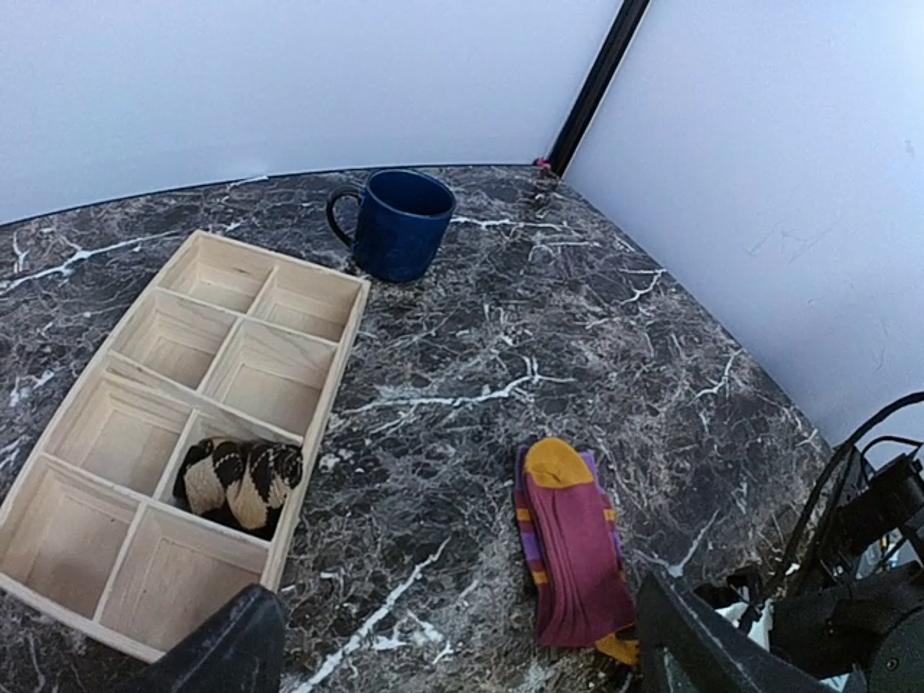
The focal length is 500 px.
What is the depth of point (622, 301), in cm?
61.2
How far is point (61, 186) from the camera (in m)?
0.41
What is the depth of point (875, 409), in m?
0.55
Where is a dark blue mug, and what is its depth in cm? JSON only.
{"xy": [396, 251], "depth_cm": 45.5}
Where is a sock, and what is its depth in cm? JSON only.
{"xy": [566, 516], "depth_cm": 34.7}
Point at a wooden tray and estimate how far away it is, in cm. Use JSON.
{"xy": [233, 347], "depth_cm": 32.5}
